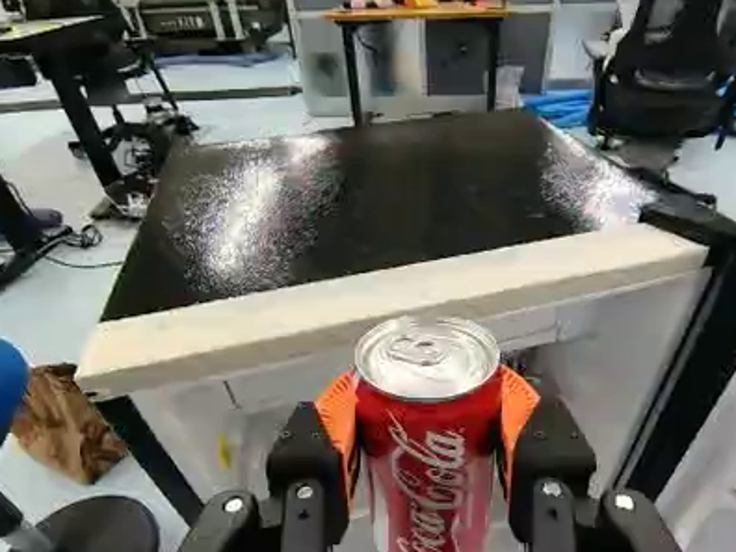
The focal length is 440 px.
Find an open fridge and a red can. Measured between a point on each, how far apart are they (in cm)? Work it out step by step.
Open fridge: at (352, 207), depth ~ 39.6 cm
Red can: at (430, 474), depth ~ 15.2 cm
Difference in the image plane ~ 16.3 cm
Depth difference = 39.6 - 15.2 = 24.4 cm
Total distance = sqrt(difference in the image plane**2 + depth difference**2) = sqrt(16.3**2 + 24.4**2) = 29.3 cm
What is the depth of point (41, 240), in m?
1.83
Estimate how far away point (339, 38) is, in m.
2.92
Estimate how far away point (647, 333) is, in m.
0.42
